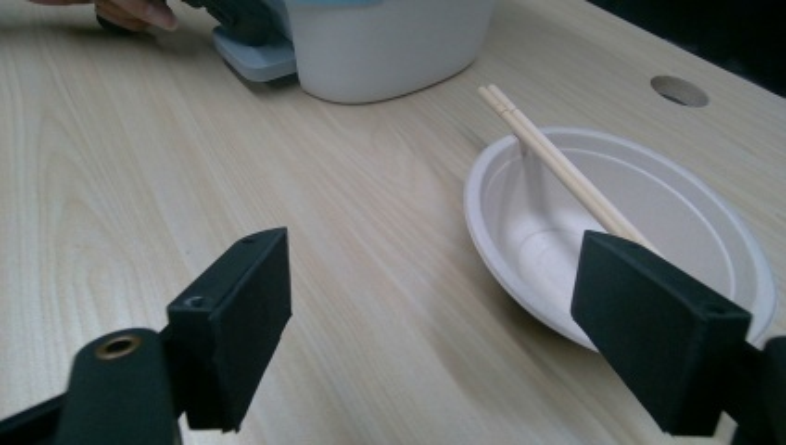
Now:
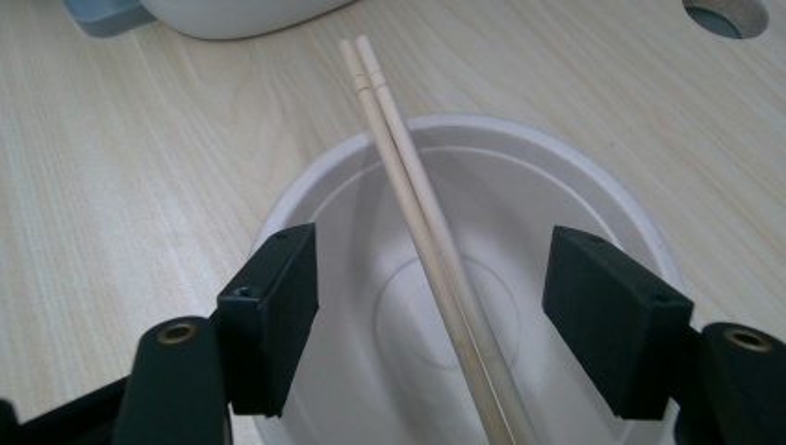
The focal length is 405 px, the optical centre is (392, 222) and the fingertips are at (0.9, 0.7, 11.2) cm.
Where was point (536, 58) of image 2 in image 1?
[571, 116]
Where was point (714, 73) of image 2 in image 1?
[687, 125]
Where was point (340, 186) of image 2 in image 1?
[497, 170]
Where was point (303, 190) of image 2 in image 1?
[481, 171]
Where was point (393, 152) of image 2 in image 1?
[540, 144]
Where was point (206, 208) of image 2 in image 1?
[373, 206]
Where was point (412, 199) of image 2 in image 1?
[566, 172]
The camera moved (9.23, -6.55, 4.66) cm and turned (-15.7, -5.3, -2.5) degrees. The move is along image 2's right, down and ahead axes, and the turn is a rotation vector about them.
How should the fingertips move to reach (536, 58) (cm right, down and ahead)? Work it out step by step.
In image 1: (571, 116)
Lens distortion: small
Corrected for the turn = (571, 116) rotated by (15.7, 5.3, 2.5) degrees = (652, -14)
Shift in x = 652 − 536 = 116 px
Pixels from centre = 652 − 392 = 260 px
Depth = (focal length × move right − pixels from centre × move ahead) / shift = (405 × 9.23 − 260 × 4.66) / 116 = (3738.15 − 1211.6) / 116 = 2526.55 / 116 = 21.8 cm
Right of the camera = (x − centre x) × depth / focal length = (536 − 392) × 21.8 / 405 = 7.8 cm
Down from the camera = (y − centre y) × depth / focal length = (58 − 222) × 21.8 / 405 = -8.8 cm
From the fingertips = (right, down, depth) − fingertips = (7.8, -8.8, 21.8) − (0.9, 0.7, 11.2) = (6.9, -9.5, 10.6) cm
If I closed now, would that point be between the fingertips? no
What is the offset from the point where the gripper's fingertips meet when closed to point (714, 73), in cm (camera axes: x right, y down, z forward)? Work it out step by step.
In image 1: (687, 125)
Lens distortion: small
Corrected for the turn = (687, 125) rotated by (15.7, 5.3, 2.5) degrees = (796, -1)
Shift in x = 796 − 714 = 82 px
Pixels from centre = 796 − 392 = 404 px
Depth = (focal length × move right − pixels from centre × move ahead) / shift = (405 × 9.23 − 404 × 4.66) / 82 = (3738.15 − 1882.64) / 82 = 1855.51 / 82 = 22.6 cm
Right of the camera ≈ 18.2 cm
Down from the camera ≈ -8.5 cm
From the fingertips = (right, down, depth) − fingertips = (18.2, -8.5, 22.6) − (0.9, 0.7, 11.2) = (17.3, -9.2, 11.4) cm
If I closed now, would that point be between the fingertips? no
